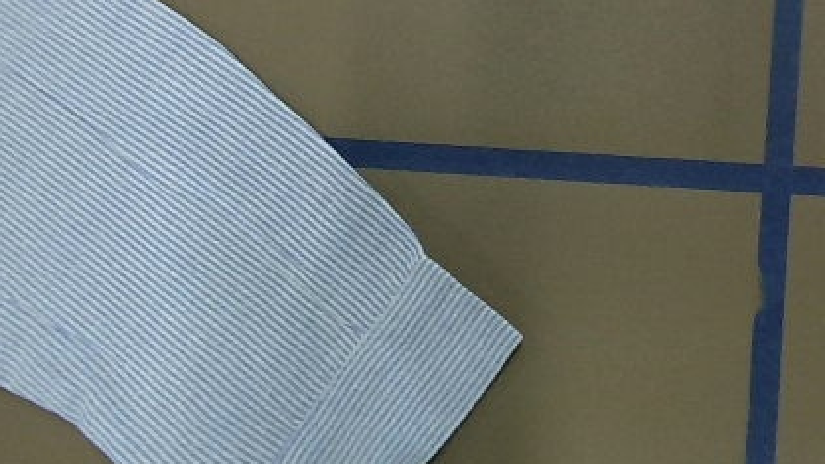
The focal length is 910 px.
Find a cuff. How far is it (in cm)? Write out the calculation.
Location: (439, 348)
Edge pixels: (337, 379), (437, 450)
Size in the image = sqrt((437 - 337)^2 + (450 - 379)^2) = 123 px
Real size ≈ 4.2 cm
Depth = focal length * real size / size in the image = 910 * 4.2 / 123 = 31.1 cm
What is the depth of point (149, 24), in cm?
33.0
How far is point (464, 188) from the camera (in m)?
0.320
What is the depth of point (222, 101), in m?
0.325
